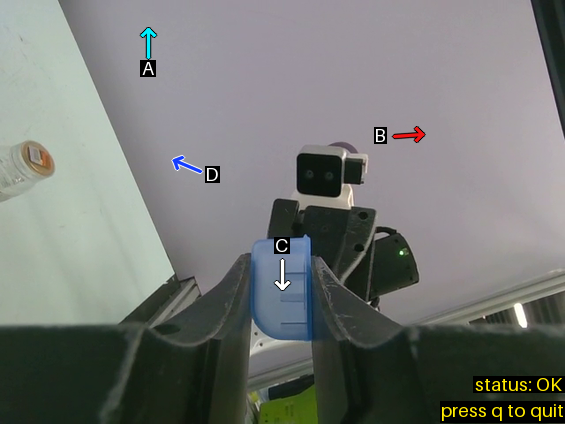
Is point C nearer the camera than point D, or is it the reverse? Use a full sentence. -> Between point C and point D, the one closer to the camera is point C.
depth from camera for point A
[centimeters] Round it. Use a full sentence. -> Point A sits 76 cm from the camera.
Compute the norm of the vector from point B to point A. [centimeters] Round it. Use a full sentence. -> Point B and point A are 65 cm apart.
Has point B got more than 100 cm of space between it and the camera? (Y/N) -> N
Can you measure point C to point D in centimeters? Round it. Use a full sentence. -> The direct distance between point C and point D works out to 74 cm.
